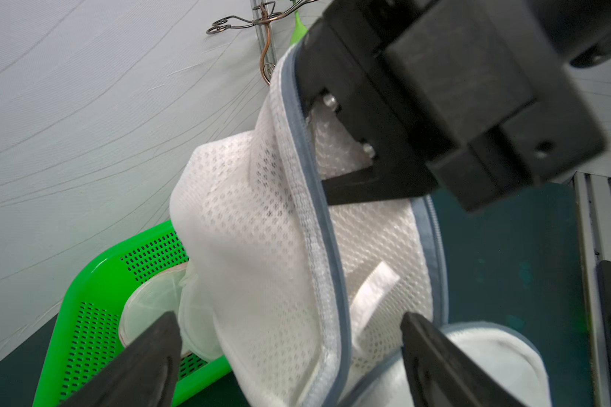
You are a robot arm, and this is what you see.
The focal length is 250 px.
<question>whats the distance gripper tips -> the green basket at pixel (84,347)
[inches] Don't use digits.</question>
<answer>sixteen inches</answer>
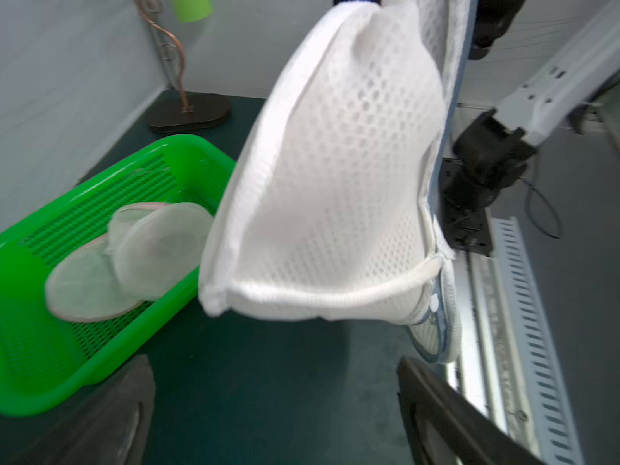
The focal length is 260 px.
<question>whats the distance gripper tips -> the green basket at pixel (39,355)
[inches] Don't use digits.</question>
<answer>fifteen inches</answer>
